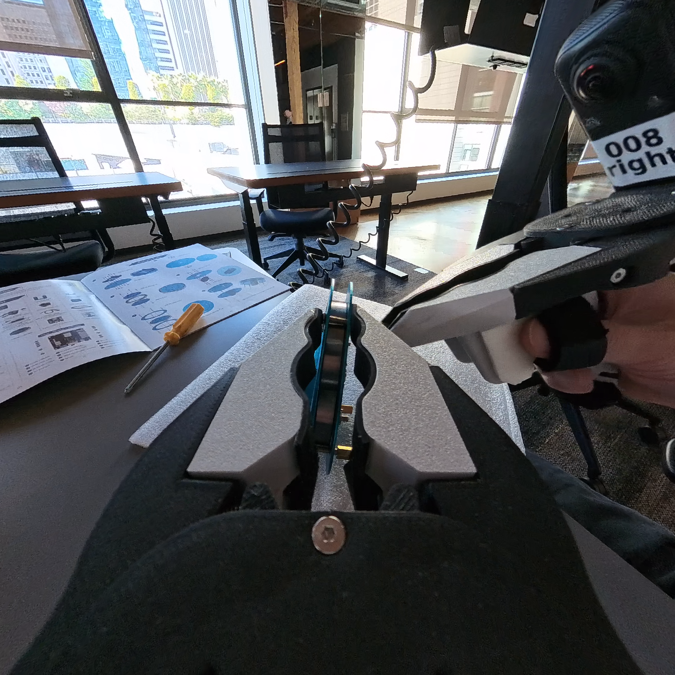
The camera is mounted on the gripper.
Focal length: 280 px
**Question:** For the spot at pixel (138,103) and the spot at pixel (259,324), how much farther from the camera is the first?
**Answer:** 7.0 feet

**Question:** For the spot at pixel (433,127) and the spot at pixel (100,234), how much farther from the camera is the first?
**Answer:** 9.1 feet

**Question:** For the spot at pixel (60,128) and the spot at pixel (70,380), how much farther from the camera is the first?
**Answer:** 6.6 feet

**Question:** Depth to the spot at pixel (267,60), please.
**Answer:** 8.0 feet

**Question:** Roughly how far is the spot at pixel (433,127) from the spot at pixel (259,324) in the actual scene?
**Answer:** 17.1 feet

